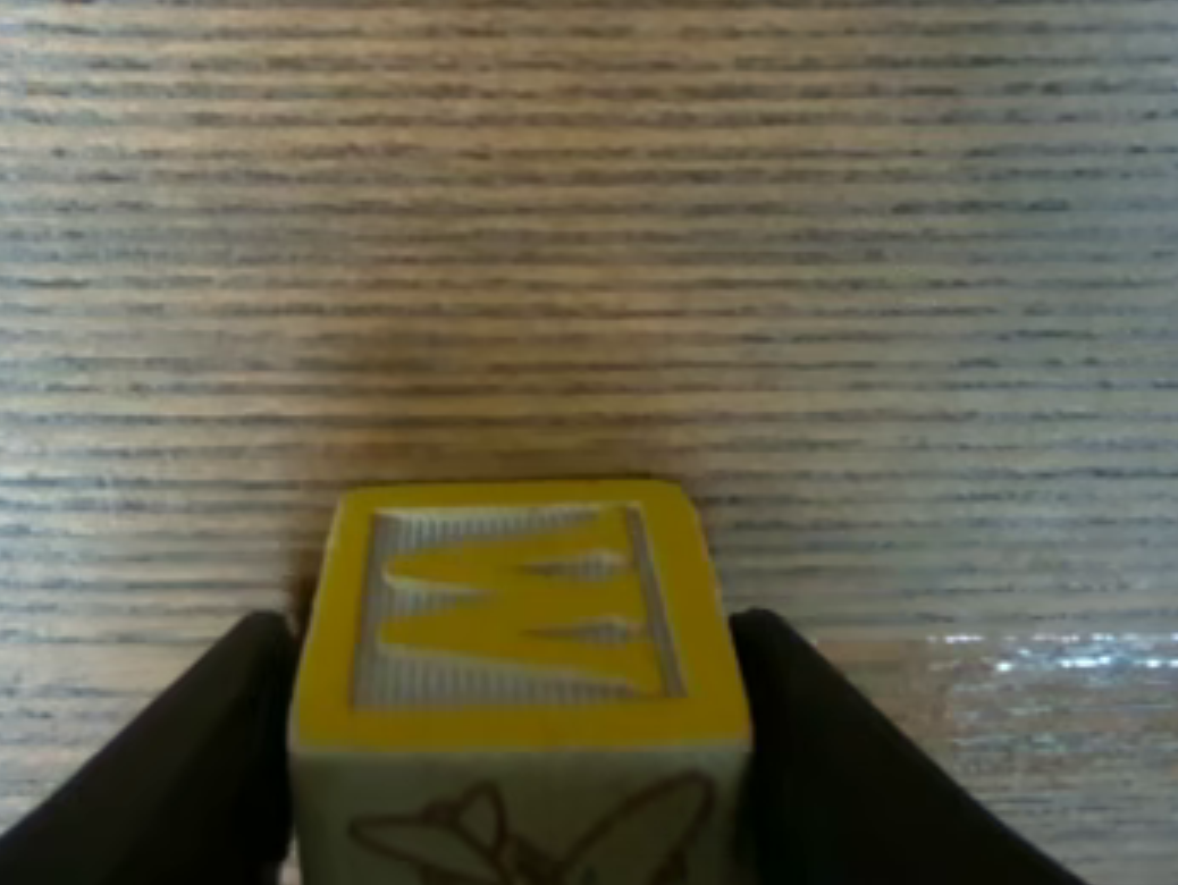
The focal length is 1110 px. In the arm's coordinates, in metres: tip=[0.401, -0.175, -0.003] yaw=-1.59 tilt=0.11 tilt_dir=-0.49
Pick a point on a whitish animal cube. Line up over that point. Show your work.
Whitish animal cube: at (522, 723)
Spot straight below the gripper: (507, 669)
Offset right in the picture ~ 0.000 m
Offset up in the picture ~ 0.011 m (measured parallel to the ground, though from here the point appears below the landing spot)
Picture right, in the arm's axes = (cos(yaw), sin(yaw)) = (cos(-1.59), sin(-1.59)) = (-0.019, -1.000)
Picture up, in the arm's axes = (-sin(yaw), cos(yaw)) = (1.000, -0.019)
Move = offset right * picture right + offset up * picture up = 0.000 * (-0.019, -1.000) + 0.011 * (1.000, -0.019) = (0.011, 0.000) m
Target = tip + move = (0.401, -0.175) + (0.011, 0.000) = (0.412, -0.175) m
Length of the move = sqrt(0.011**2 + 0.000**2) = 0.011 m
Lined up before the move (within 0.02 m)? 0.011 < 0.02, so yes
